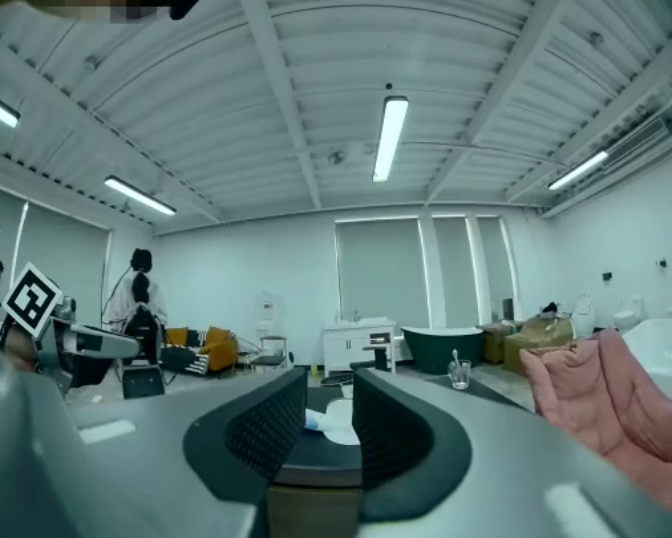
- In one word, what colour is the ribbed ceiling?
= White
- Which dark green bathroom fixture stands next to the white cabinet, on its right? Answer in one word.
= Bathtub
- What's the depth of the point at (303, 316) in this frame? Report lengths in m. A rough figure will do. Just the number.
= 3.2
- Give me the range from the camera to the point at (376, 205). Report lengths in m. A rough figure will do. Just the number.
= 3.2
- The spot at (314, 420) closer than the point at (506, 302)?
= yes
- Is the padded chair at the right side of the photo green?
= No, the padded chair is pink.
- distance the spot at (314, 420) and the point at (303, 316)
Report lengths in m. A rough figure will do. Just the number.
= 2.8
